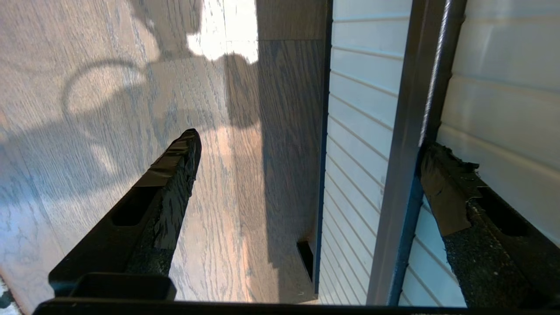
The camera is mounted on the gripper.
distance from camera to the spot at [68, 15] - 29.7 cm
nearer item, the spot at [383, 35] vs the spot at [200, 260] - The spot at [383, 35]
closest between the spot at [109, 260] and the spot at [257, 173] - The spot at [109, 260]
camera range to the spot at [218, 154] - 39.9 cm
